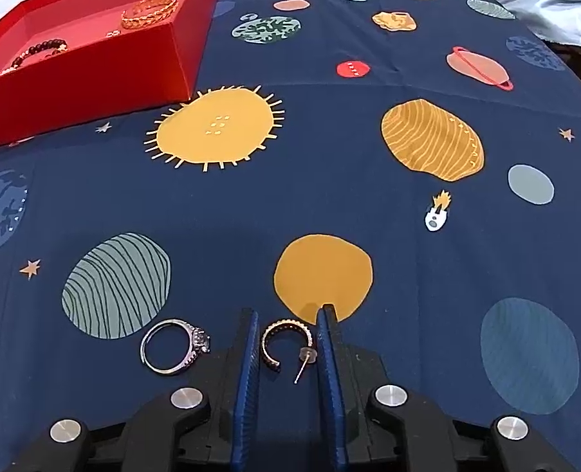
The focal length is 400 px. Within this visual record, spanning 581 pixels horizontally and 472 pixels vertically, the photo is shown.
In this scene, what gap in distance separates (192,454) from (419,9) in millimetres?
341

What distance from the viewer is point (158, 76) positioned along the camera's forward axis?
196mm

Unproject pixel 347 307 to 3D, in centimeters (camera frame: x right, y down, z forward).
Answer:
(1.9, 2.4, 13.1)

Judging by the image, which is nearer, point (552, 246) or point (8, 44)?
point (552, 246)

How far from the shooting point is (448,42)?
243 millimetres

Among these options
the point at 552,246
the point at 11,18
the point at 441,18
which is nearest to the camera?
the point at 552,246

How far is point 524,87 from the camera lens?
0.678 feet

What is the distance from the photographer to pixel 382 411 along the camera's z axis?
72mm

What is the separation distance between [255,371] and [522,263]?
0.350 ft

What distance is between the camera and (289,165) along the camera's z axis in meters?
0.173

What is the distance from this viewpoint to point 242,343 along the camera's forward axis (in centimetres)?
10.0

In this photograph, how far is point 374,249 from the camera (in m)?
0.144

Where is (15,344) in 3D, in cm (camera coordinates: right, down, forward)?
(-11.2, 4.5, 13.1)

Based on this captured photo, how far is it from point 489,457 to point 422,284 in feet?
0.254

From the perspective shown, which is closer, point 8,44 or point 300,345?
point 300,345

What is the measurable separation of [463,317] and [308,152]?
0.099 metres

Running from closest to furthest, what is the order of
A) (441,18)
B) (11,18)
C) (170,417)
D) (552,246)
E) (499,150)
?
(170,417) < (552,246) < (499,150) < (441,18) < (11,18)

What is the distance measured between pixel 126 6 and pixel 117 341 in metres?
0.370

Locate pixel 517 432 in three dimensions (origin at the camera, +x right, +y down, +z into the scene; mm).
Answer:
(44, 39, 62)

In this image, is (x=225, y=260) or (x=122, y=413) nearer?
(x=122, y=413)

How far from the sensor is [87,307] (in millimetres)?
139

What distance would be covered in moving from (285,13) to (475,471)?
31.6 cm

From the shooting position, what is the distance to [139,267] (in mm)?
149
